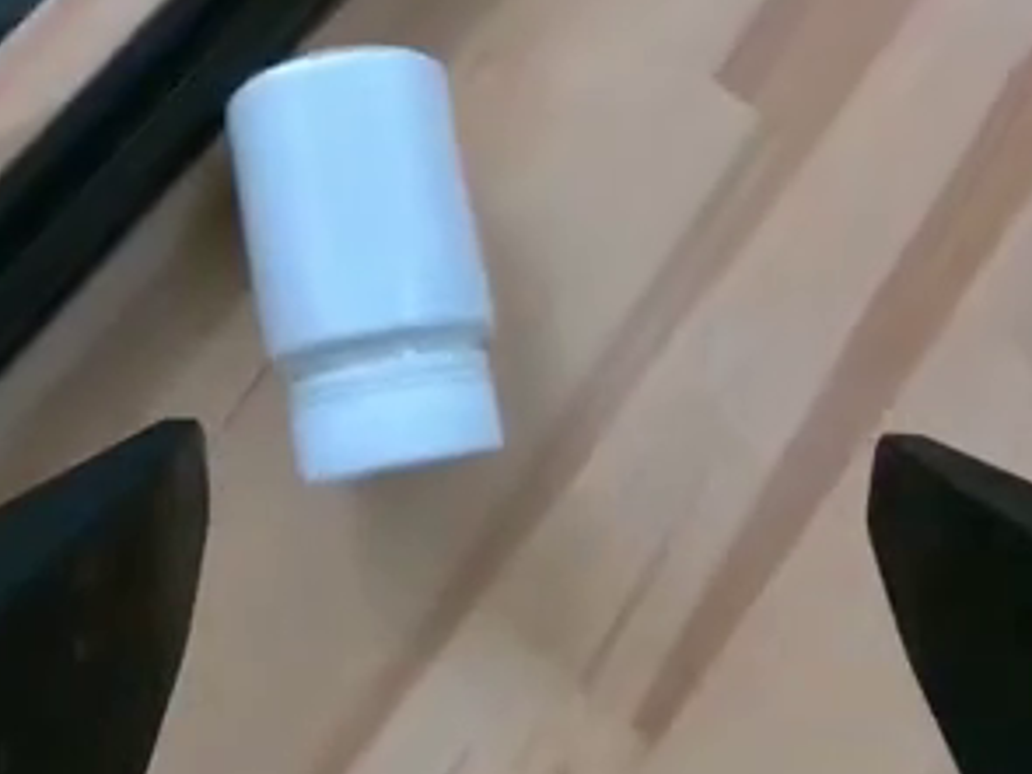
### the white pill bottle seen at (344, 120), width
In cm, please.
3.8

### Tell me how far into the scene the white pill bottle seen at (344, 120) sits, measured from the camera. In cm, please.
19.1

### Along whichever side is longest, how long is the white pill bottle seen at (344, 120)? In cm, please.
7.1

